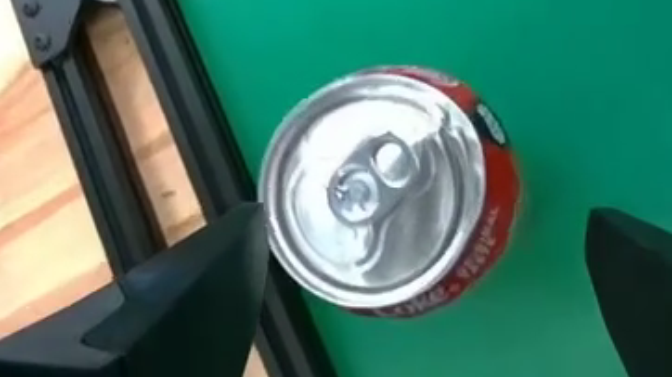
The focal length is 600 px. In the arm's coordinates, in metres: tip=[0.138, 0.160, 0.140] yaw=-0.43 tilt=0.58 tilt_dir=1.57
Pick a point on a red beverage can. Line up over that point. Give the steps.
Red beverage can: at (387, 190)
Spot straight below the gripper: (446, 231)
Offset right in the image ~ -0.013 m
Offset up in the image ~ 0.009 m
Image right, in the arm's axes = (cos(yaw), sin(yaw)) = (cos(-0.43), sin(-0.43)) = (0.909, -0.417)
Image up, in the arm's axes = (-sin(yaw), cos(yaw)) = (0.417, 0.909)
Move = offset right * image right + offset up * image up = -0.013 * (0.909, -0.417) + 0.009 * (0.417, 0.909) = (-0.008, 0.014) m
Target = tip + move = (0.138, 0.160) + (-0.008, 0.014) = (0.130, 0.174) m
Distance to move = sqrt((-0.008)**2 + 0.014**2) = 0.016 m
Lined up already (within 0.02 m)? 0.016 < 0.02, so yes
